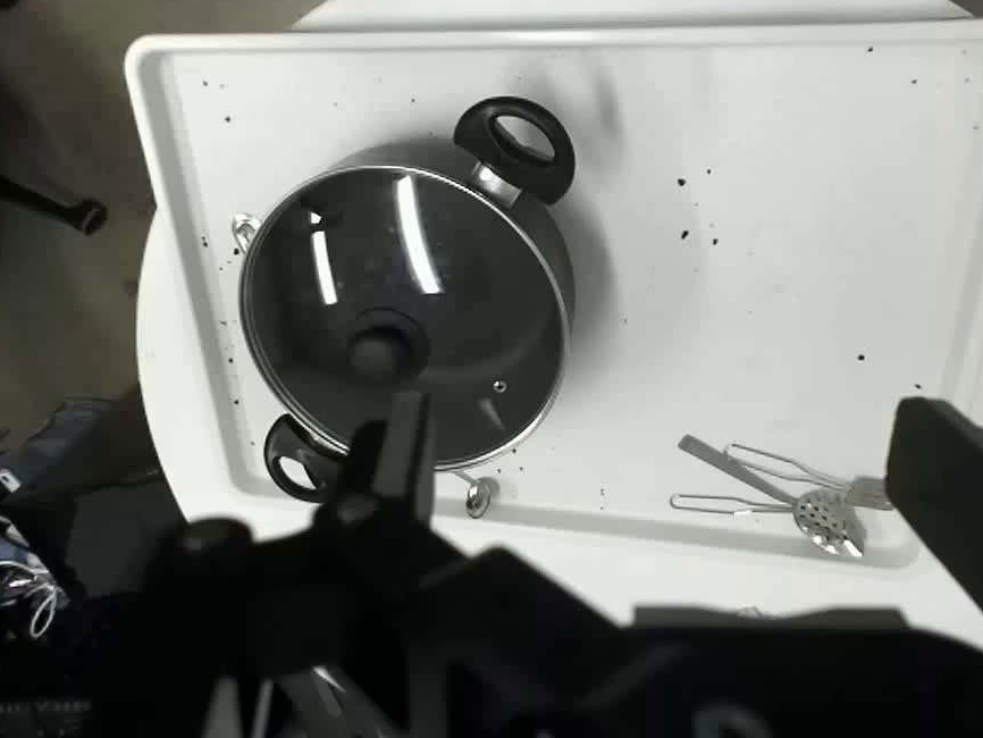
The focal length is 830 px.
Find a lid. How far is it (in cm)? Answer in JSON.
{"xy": [455, 307], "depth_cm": 71.4}
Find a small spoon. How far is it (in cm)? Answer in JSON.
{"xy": [478, 497], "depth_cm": 79.8}
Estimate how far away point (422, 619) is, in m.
0.094
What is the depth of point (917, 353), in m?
0.641
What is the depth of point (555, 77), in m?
0.605
